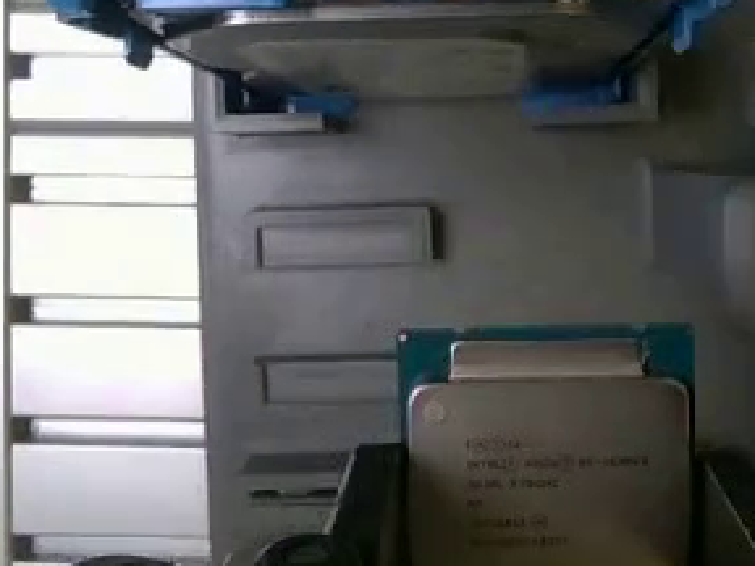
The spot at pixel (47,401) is 0.0 inches above the work surface.
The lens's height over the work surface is 13.1 inches.
